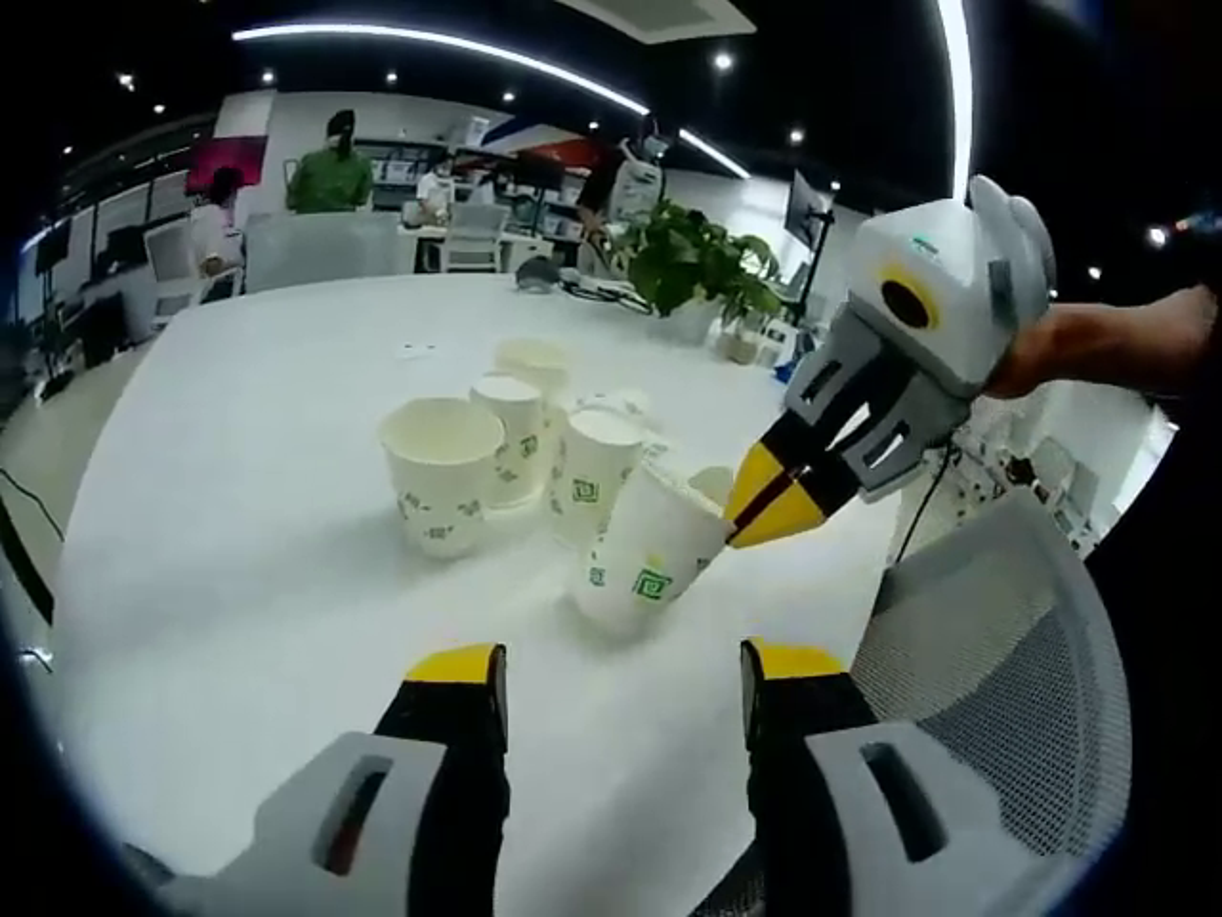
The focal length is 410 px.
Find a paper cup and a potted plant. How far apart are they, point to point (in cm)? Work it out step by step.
Paper cup: pixel (600, 444), depth ≈ 24.3 cm
Potted plant: pixel (694, 272), depth ≈ 78.0 cm
Offset in the image plane ≈ 42.0 cm
Depth offset = 78.0 - 24.3 = 53.7 cm
Total distance = √(offset in the image plane² + depth offset²) = √(42.0² + 53.7²) = 68.2 cm
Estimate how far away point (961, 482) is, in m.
3.11
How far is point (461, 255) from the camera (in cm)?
260.4
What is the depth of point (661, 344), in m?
0.81
